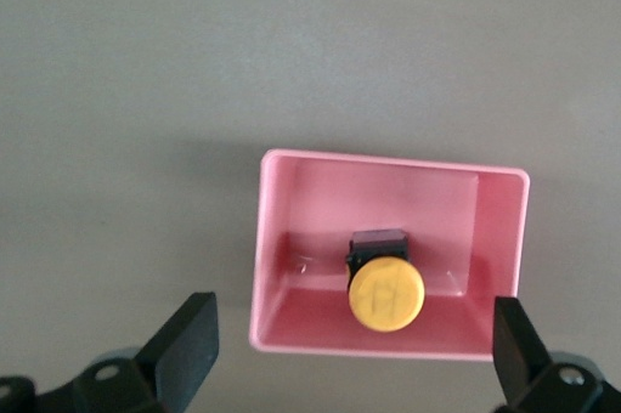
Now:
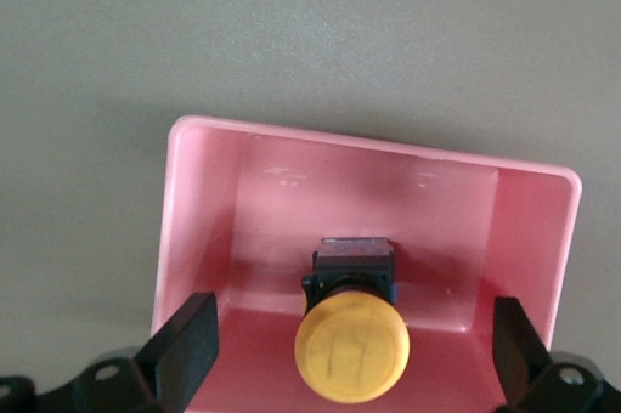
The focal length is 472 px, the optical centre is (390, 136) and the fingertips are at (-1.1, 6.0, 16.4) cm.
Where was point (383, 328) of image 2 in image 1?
[406, 278]
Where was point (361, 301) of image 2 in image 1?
[391, 262]
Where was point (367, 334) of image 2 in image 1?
[396, 283]
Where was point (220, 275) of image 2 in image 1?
[283, 264]
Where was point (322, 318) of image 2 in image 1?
[366, 275]
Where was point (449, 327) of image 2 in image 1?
[449, 292]
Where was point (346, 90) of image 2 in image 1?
[365, 123]
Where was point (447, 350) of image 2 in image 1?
[449, 307]
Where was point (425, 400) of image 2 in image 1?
[435, 335]
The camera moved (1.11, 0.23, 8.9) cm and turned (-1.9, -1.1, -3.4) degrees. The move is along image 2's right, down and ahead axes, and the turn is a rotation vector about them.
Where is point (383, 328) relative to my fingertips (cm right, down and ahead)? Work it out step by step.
Match in image 1: (406, 278)
Lens distortion: small
Without the rotation = (406, 278) rotated by (1.9, 1.1, 3.4) degrees = (407, 262)
Disparity in y = 262 − 328 = -66 px
Pixels from centre = 262 − 136 = 126 px
Depth = (focal length × move down − pixels from centre × move ahead) ÷ disparity = (472 × 0.23 − 126 × 8.9) ÷ (-66) = (108.56 − 1121.4) ÷ (-66) = -1012.84 ÷ (-66) = 15.3 cm
Right of the camera = (x − centre x) × depth ÷ focal length = (383 − 390) × 15.3 ÷ 472 = -0.2 cm
Down from the camera = (y − centre y) × depth ÷ focal length = (328 − 136) × 15.3 ÷ 472 = 6.2 cm
Offset = (right, down, depth) − fingertips = (-0.2, 6.2, 15.3) − (-1.1, 6.0, 16.4) = (0.9, 0.2, -1.1) cm
Between the fingers? yes
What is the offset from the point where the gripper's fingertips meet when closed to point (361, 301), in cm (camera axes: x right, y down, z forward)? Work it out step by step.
Match in image 1: (391, 262)
Lens distortion: small
Without the rotation = (391, 262) rotated by (1.9, 1.1, 3.4) degrees = (393, 245)
Disparity in y = 245 − 301 = -56 px
Pixels from centre = 245 − 136 = 109 px
Depth = (focal length × move down − pixels from centre × move ahead) ÷ disparity = (472 × 0.23 − 109 × 8.9) ÷ (-56) = (108.56 − 970.1) ÷ (-56) = -861.54 ÷ (-56) = 15.4 cm
Right of the camera = (x − centre x) × depth ÷ focal length = (361 − 390) × 15.4 ÷ 472 = -0.9 cm
Down from the camera = (y − centre y) × depth ÷ focal length = (301 − 136) × 15.4 ÷ 472 = 5.4 cm
Offset = (right, down, depth) − fingertips = (-0.9, 5.4, 15.4) − (-1.1, 6.0, 16.4) = (0.2, -0.6, -1.0) cm
Between the fingers? yes
